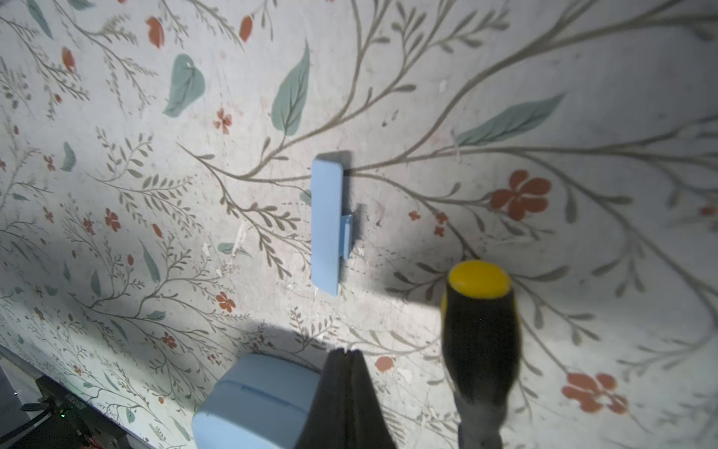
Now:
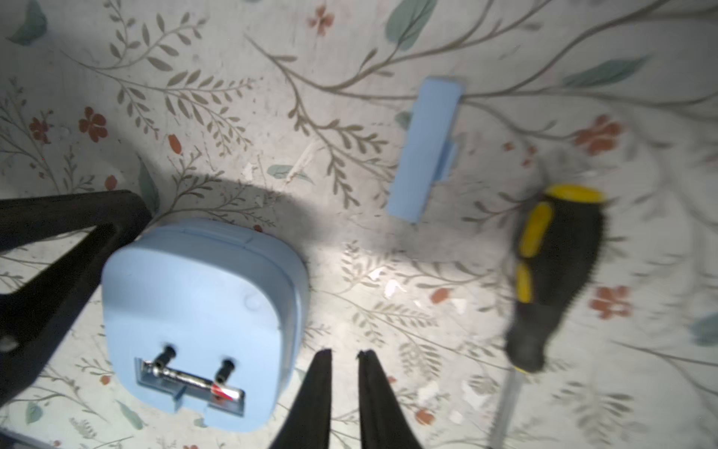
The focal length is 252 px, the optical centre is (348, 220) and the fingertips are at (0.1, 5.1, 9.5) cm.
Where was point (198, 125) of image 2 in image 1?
[166, 216]
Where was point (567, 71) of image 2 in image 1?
[459, 128]
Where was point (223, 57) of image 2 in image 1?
[169, 162]
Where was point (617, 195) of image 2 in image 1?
[566, 263]
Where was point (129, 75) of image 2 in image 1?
[121, 183]
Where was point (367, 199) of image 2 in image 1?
[296, 270]
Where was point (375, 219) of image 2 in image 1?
[307, 289]
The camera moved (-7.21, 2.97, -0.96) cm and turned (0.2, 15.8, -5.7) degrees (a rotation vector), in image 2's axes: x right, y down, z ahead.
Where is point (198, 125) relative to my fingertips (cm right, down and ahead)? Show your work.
Match in image 1: (166, 216)
Lens distortion: small
With the camera's turn undone = (166, 216) rotated by (-0.2, -15.8, 5.7) degrees = (32, 188)
Disparity in x = 32 − 198 = -166 px
Pixels from centre = 32 − 348 = -316 px
Depth = (focal length × move right − pixels from centre × move ahead) / disparity = (252 × (-7.21) − (-316) × (-0.96)) / (-166) = (-1816.92 − 303.36) / (-166) = -2120.28 / (-166) = 12.8 cm
Right of the camera ≈ -7.6 cm
Down from the camera ≈ -4.5 cm
From the fingertips = (right, down, depth) − fingertips = (-7.6, -4.5, 12.8) − (0.1, 5.1, 9.5) = (-7.7, -9.6, 3.3) cm
Would closing now pinch that exact spot? no
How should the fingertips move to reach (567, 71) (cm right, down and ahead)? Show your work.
Match in image 1: (459, 128)
Lens distortion: small
With the camera's turn undone = (459, 128) rotated by (-0.2, -15.8, 5.7) degrees = (391, 144)
Disparity in x = 391 − 567 = -176 px
Pixels from centre = 391 − 348 = 43 px
Depth = (focal length × move right − pixels from centre × move ahead) / disparity = (252 × (-7.21) − 43 × (-0.96)) / (-176) = (-1816.92 − (-41.28)) / (-176) = -1775.64 / (-176) = 10.1 cm
Right of the camera ≈ 8.8 cm
Down from the camera ≈ -5.6 cm
From the fingertips = (right, down, depth) − fingertips = (8.8, -5.6, 10.1) − (0.1, 5.1, 9.5) = (8.7, -10.7, 0.6) cm
Would closing now pinch that exact spot? no
